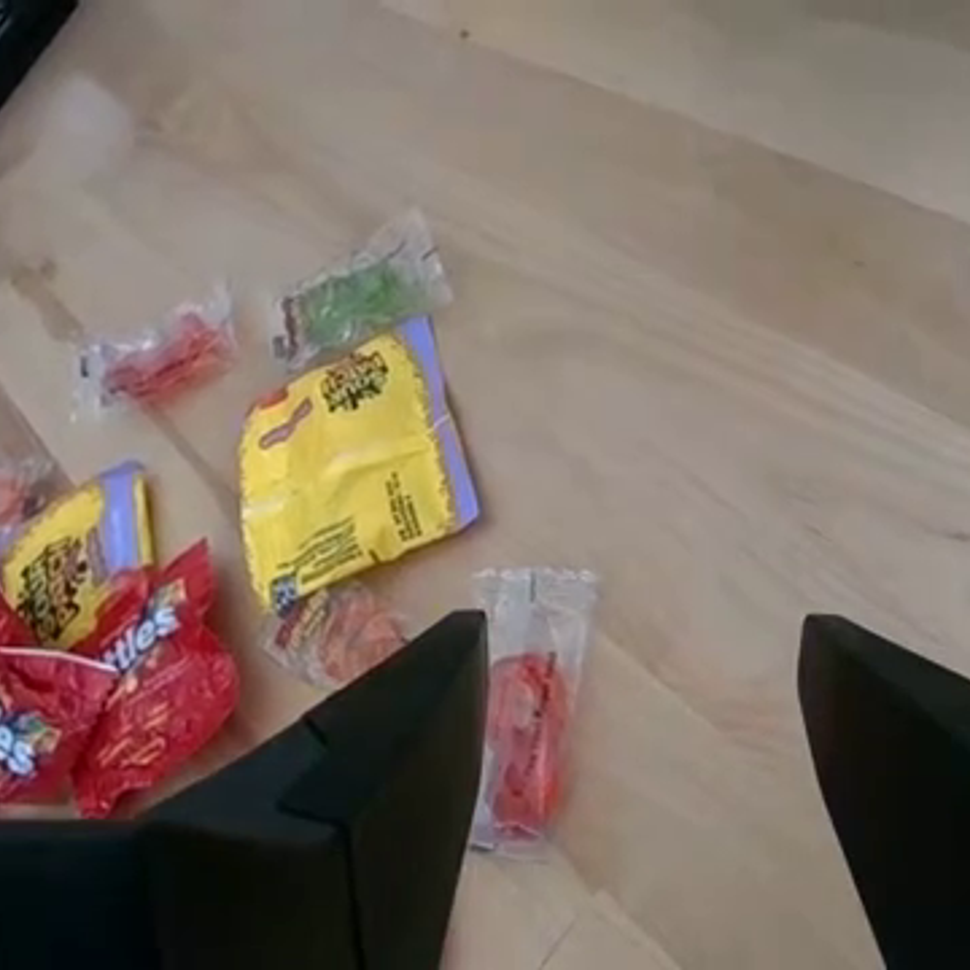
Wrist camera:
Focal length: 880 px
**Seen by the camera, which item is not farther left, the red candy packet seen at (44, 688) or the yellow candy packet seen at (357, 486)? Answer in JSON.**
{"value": "the yellow candy packet"}

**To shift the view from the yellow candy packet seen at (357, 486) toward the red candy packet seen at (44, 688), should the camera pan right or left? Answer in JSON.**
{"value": "left"}

